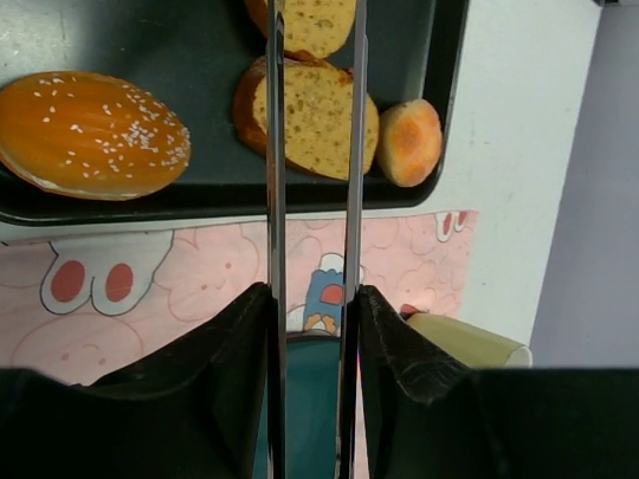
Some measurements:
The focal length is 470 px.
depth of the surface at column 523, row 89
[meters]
0.511
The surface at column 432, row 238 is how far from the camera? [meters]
0.455
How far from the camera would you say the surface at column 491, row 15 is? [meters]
0.436
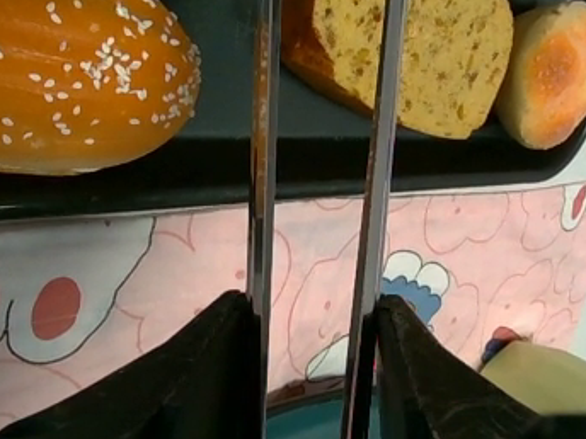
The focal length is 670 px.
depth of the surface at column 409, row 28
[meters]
0.232
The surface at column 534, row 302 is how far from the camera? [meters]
0.417
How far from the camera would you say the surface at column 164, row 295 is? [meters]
0.234
